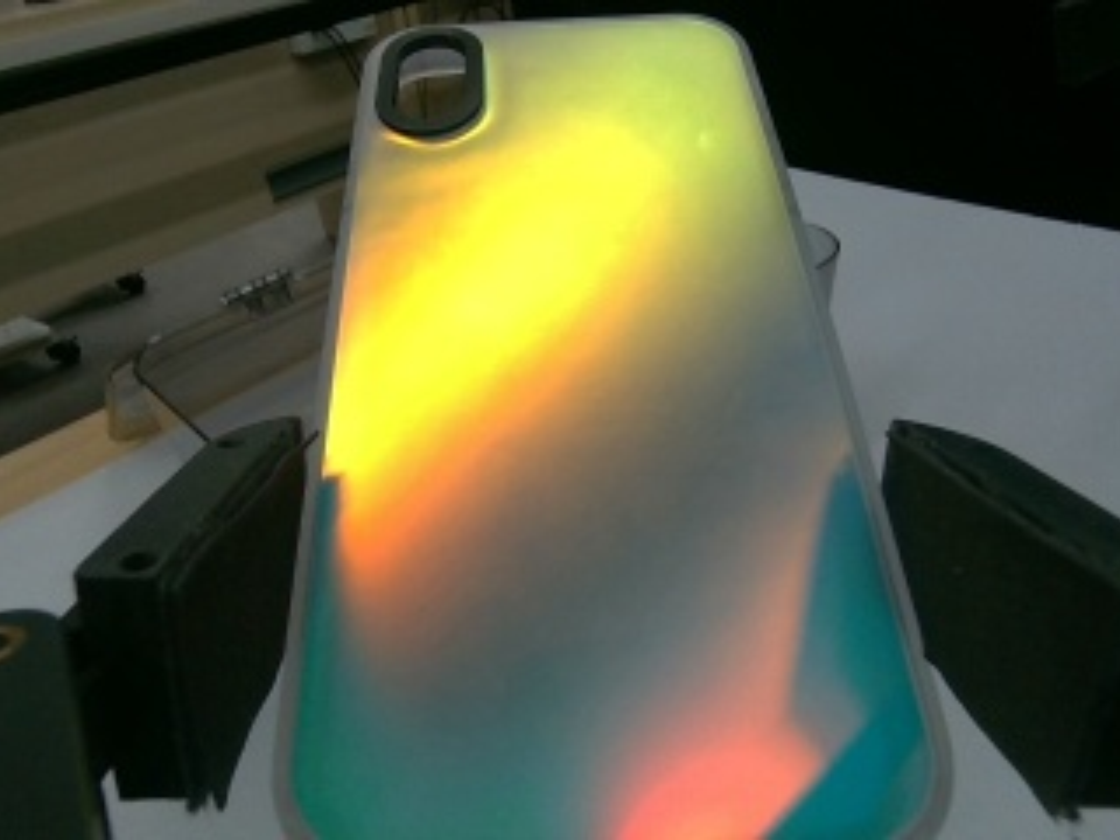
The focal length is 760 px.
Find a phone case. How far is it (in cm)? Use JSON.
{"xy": [607, 638], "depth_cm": 8.0}
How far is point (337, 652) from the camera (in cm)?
8.1
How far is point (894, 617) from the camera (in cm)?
8.0
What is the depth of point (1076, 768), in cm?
6.9
